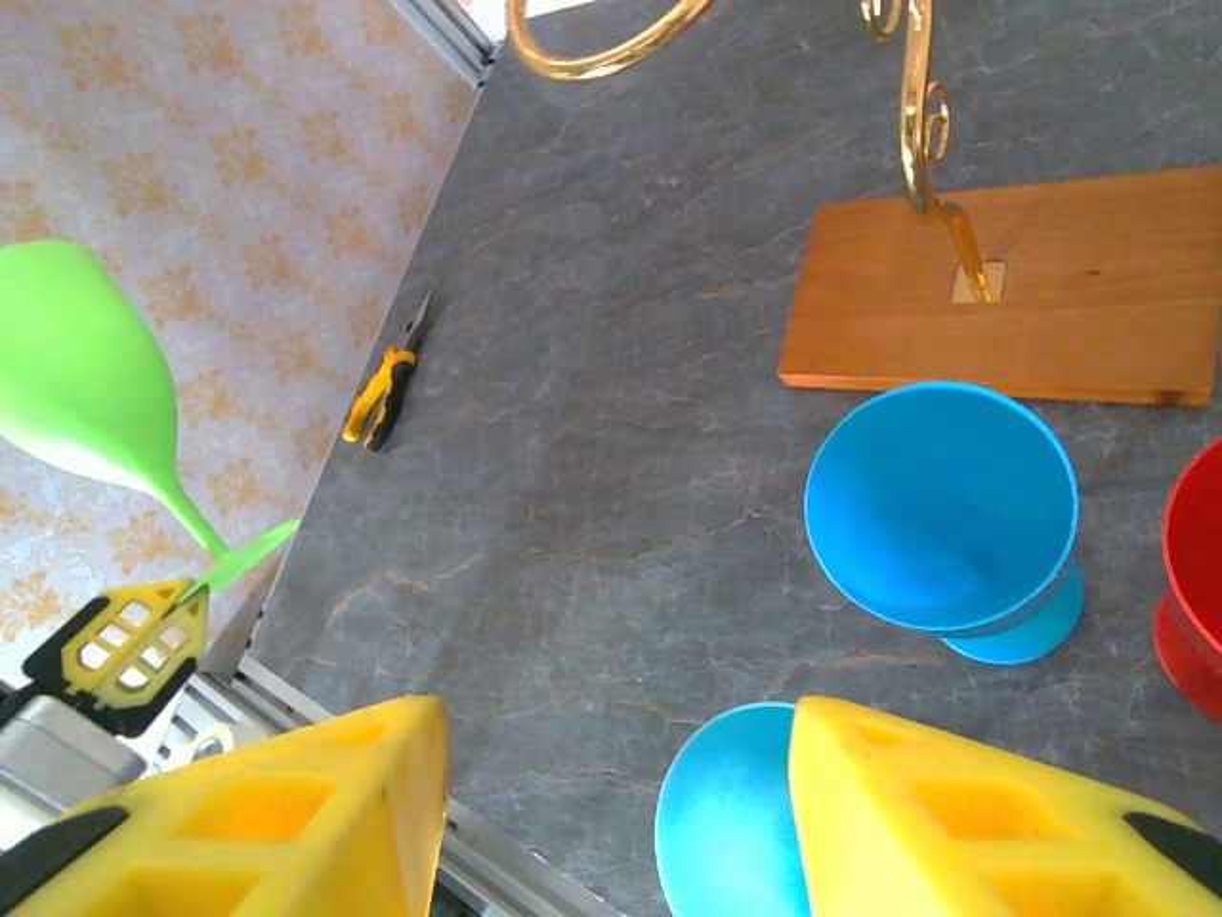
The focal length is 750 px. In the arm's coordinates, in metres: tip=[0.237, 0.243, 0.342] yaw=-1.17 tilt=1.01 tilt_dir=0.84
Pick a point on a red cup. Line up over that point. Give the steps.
Red cup: pixel (1190, 610)
Where the gripper would land: (1013, 768)
Offset right in the image ≈ 0.074 m
Offset up in the image ≈ 0.039 m
Image right, in the arm's axes = (cos(yaw), sin(yaw)) = (cos(-1.17), sin(-1.17)) = (0.390, -0.921)
Image up, in the arm's axes = (-sin(yaw), cos(yaw)) = (0.921, 0.390)
Move = offset right × image right + offset up × image up = 0.074 × (0.390, -0.921) + 0.039 × (0.921, 0.390) = (0.065, -0.053) m
Target = tip + move = (0.237, 0.243) + (0.065, -0.053) = (0.302, 0.190) m
Length of the move = √(0.065² + (-0.053)²) = 0.084 m
Already lined up (within 0.02 m)? 0.084 ≥ 0.02, so no
